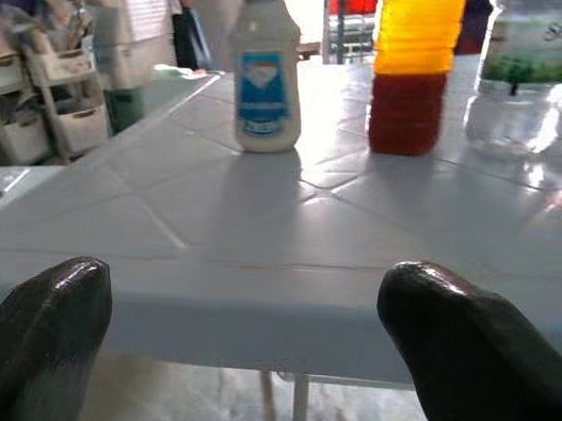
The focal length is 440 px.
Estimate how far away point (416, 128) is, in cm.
35.0
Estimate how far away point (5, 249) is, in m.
0.279
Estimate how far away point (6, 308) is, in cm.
7.3
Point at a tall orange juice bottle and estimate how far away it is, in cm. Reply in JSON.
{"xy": [418, 32], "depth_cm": 31.7}
